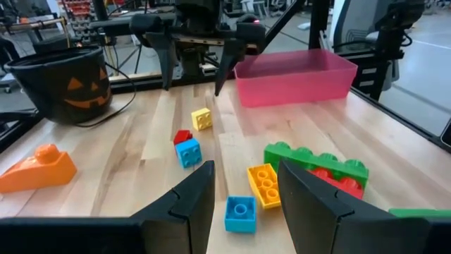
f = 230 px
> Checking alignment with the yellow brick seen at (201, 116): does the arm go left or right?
Left
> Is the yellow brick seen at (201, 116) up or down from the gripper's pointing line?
Down
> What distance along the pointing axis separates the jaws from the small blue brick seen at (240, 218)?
~0.091 m
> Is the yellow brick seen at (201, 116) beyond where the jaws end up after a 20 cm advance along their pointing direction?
Yes
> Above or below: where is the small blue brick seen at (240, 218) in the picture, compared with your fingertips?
Below
